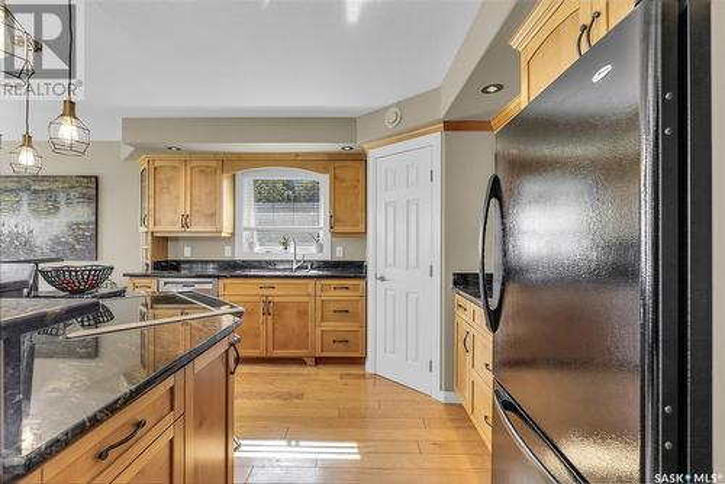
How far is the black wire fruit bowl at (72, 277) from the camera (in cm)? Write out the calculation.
Edge pixels: (39, 272), (113, 270)
Real span: about 35.9 cm
Span in the image = sqrt((113 - 39)^2 + (272 - 270)^2) = 74 px
Focal length: about 390 px
Depth = focal length * real span / span in the image = 390 * 35.9 / 74 = 189.2 cm
